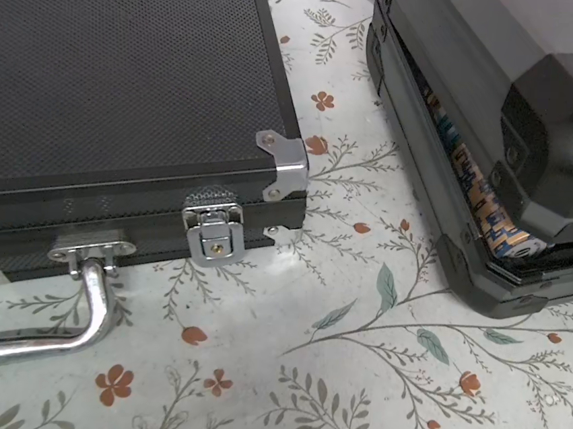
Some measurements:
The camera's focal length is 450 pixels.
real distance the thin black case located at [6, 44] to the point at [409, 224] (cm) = 21.1
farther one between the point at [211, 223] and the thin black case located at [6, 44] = thin black case located at [6, 44]
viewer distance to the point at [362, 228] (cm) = 26.2
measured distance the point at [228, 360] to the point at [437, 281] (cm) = 11.8
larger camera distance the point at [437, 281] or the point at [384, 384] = point at [437, 281]
